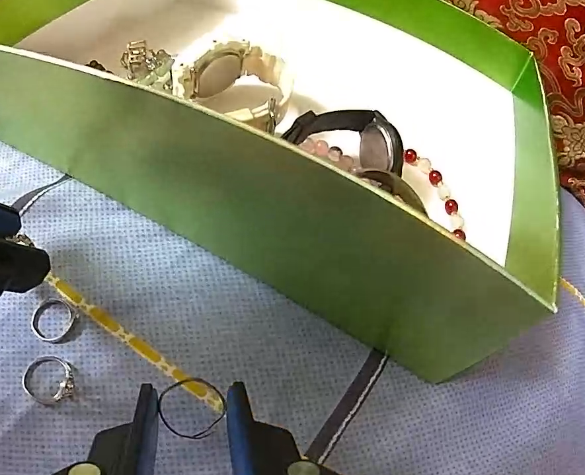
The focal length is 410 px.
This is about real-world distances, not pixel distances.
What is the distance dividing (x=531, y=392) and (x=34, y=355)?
0.216 metres

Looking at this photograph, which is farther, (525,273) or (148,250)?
(148,250)

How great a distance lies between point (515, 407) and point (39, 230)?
8.97 inches

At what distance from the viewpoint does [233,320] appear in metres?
0.152

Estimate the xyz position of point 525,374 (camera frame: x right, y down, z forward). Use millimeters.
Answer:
(114, 58, 163)

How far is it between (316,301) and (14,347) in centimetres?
11.8

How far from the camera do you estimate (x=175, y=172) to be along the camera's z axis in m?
0.134

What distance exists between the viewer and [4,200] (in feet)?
0.519

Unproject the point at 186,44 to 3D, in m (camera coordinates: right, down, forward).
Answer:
(-0.065, -0.136, 0.253)

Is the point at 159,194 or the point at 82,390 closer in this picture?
the point at 82,390

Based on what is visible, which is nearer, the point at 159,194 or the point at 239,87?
the point at 159,194

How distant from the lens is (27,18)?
0.174 metres

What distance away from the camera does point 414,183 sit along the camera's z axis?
211mm

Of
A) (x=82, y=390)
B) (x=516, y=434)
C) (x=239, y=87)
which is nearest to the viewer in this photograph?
(x=82, y=390)

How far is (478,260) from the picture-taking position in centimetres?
10.0

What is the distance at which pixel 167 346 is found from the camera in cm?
14.0

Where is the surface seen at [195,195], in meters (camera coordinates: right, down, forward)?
(-0.034, -0.015, 0.139)

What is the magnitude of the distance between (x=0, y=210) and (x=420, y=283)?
14.7 centimetres

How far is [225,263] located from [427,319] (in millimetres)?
83

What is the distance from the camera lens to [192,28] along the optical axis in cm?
26.8

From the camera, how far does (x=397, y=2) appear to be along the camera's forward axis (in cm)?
23.3

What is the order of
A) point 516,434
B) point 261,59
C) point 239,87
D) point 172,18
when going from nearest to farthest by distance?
point 516,434 → point 261,59 → point 239,87 → point 172,18

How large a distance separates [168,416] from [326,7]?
27.0 centimetres
